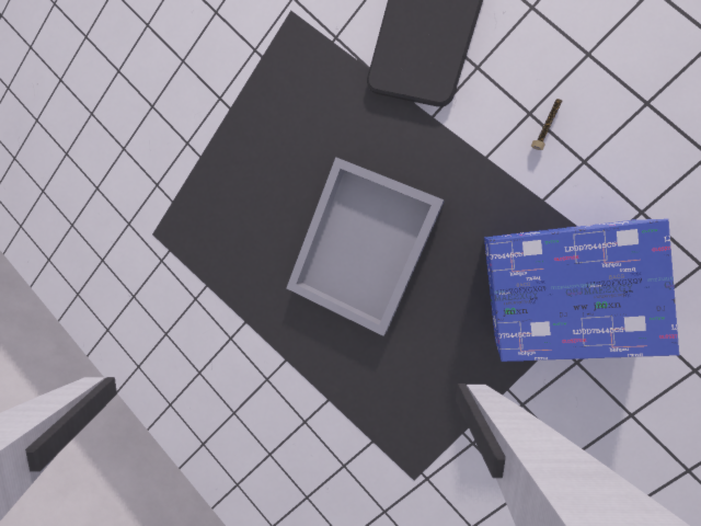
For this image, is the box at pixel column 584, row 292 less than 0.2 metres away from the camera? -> no
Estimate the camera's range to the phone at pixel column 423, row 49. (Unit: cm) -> about 29.5 centimetres
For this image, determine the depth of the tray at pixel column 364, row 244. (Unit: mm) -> about 327 millimetres
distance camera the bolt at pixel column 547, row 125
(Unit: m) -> about 0.280 metres
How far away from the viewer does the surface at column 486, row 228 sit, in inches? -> about 11.9 inches
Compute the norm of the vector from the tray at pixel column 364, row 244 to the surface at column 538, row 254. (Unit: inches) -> about 5.3 inches
